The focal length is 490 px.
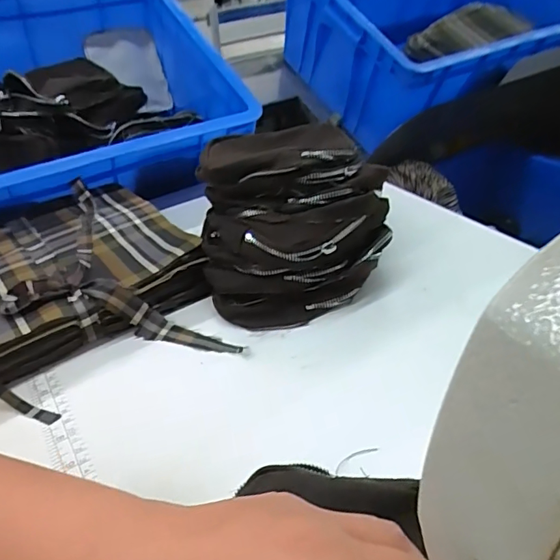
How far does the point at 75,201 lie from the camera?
0.54 metres

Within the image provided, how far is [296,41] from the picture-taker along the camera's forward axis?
95.6cm

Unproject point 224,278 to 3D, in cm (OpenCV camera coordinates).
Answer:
(-4.9, -0.1, 42.7)

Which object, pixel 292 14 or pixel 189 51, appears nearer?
pixel 189 51

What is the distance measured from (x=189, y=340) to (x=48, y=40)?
0.64m

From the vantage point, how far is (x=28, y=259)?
44.8 cm

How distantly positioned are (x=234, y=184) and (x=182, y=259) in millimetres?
80

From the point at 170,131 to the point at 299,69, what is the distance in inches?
21.00

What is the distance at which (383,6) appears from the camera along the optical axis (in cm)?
111.9

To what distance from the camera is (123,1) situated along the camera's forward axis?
0.76m

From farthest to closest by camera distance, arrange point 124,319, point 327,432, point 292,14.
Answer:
point 292,14, point 124,319, point 327,432

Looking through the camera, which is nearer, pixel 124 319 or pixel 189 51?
pixel 124 319

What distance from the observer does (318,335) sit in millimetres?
396

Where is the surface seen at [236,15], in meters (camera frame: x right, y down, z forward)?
(-0.096, -0.585, 1.076)

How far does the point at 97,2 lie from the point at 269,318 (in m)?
0.63

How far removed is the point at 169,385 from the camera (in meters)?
0.38

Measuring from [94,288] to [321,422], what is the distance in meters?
0.21

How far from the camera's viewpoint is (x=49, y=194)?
0.54m

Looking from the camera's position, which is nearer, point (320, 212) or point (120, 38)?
point (320, 212)

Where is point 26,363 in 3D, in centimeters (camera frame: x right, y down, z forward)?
(-19.6, 6.5, 37.7)

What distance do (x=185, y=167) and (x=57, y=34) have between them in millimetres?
367

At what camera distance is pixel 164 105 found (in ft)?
2.68

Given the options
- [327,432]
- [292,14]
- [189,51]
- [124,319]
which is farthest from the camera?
[292,14]
